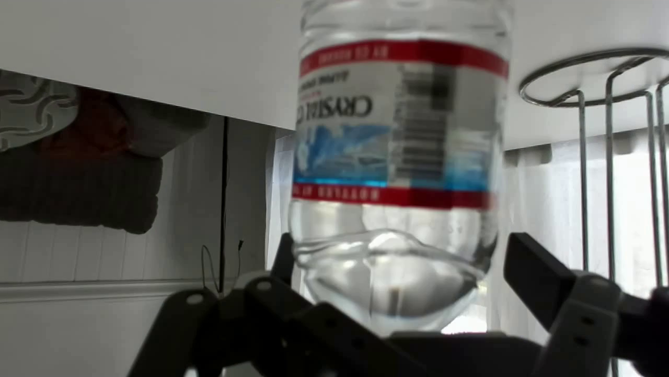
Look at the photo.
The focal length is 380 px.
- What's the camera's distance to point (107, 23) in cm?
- approx. 29.9 cm
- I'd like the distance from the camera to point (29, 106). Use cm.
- approx. 103.7 cm
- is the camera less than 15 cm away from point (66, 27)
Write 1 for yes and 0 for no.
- 0
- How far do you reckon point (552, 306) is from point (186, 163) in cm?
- approx. 170.1 cm
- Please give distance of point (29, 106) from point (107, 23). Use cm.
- approx. 99.1 cm
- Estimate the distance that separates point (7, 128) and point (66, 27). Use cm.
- approx. 101.4 cm
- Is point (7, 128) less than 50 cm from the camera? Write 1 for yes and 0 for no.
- 0
